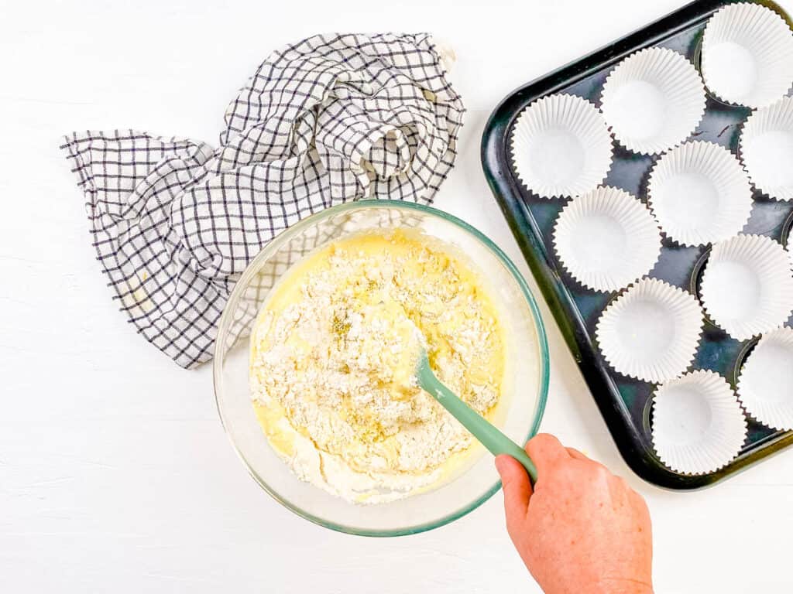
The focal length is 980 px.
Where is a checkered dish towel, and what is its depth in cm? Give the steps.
Location: (262, 173)
Endpoints: (103, 268), (442, 66)
Size in pixels = sqrt((442 - 103)^2 + (268 - 66)^2) = 395 px
Actual size ≈ 28.3 cm
Depth = focal length * actual size / size in pixels = 980 * 28.3 / 395 = 70.2 cm
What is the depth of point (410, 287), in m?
0.655
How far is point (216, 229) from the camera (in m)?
0.691
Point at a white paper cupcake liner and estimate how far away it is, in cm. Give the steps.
Location: (606, 239)
Endpoints: (554, 225), (660, 253)
Size in pixels = sqrt((660 - 554)^2 + (253 - 225)^2) = 110 px
Actual size ≈ 7.8 cm
Depth = focal length * actual size / size in pixels = 980 * 7.8 / 110 = 69.5 cm
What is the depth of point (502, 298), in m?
0.664
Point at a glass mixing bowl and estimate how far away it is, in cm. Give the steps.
Location: (506, 416)
Endpoints: (223, 421), (539, 319)
Size in pixels = sqrt((539 - 223)^2 + (421 - 319)^2) = 332 px
Actual size ≈ 22.5 cm
Depth = focal length * actual size / size in pixels = 980 * 22.5 / 332 = 66.4 cm
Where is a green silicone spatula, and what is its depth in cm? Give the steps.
Location: (471, 417)
Endpoints: (416, 367), (536, 476)
Size in pixels = sqrt((536 - 416)^2 + (476 - 367)^2) = 162 px
Actual size ≈ 9.8 cm
Depth = focal length * actual size / size in pixels = 980 * 9.8 / 162 = 59.3 cm
